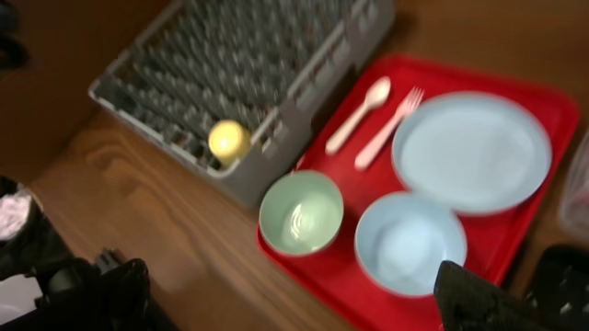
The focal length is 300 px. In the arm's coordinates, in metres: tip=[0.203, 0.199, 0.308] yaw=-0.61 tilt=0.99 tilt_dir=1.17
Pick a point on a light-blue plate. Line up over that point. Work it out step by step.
Light-blue plate: at (473, 151)
Where the gripper would land: (371, 322)
Error right in the picture ≈ 0.164 m
Error up in the picture ≈ 0.209 m
Picture right, in the arm's axes = (cos(yaw), sin(yaw)) = (cos(-0.61), sin(-0.61)) = (0.820, -0.573)
Picture up, in the arm's axes = (-sin(yaw), cos(yaw)) = (0.573, 0.820)
Move = error right * picture right + error up * picture up = 0.164 * (0.820, -0.573) + 0.209 * (0.573, 0.820) = (0.254, 0.077) m
Target = tip + move = (0.203, 0.199) + (0.254, 0.077) = (0.457, 0.276) m
Distance to move = sqrt(0.254^2 + 0.077^2) = 0.265 m
Lined up before moving (within 0.02 m)? 0.265 >= 0.02, so no
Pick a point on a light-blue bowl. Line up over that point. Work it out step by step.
Light-blue bowl: at (409, 231)
Where the gripper would land: (371, 322)
Error right in the picture ≈ 0.062 m
Error up in the picture ≈ 0.105 m
Picture right, in the arm's axes = (cos(yaw), sin(yaw)) = (cos(-0.61), sin(-0.61)) = (0.820, -0.573)
Picture up, in the arm's axes = (-sin(yaw), cos(yaw)) = (0.573, 0.820)
Move = error right * picture right + error up * picture up = 0.062 * (0.820, -0.573) + 0.105 * (0.573, 0.820) = (0.111, 0.051) m
Target = tip + move = (0.203, 0.199) + (0.111, 0.051) = (0.314, 0.250) m
Distance to move = sqrt(0.111^2 + 0.051^2) = 0.122 m
Lined up before moving (within 0.02 m)? 0.122 >= 0.02, so no
